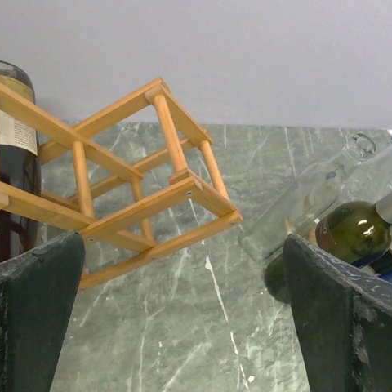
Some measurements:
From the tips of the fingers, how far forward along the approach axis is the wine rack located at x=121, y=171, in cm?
22.2cm forward.
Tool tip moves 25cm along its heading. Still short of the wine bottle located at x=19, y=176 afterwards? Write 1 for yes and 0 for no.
0
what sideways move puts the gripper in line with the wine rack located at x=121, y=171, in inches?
My estimate is 3.5in to the left.
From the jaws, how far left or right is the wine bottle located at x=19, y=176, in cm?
Estimate: 15.7cm to the left.
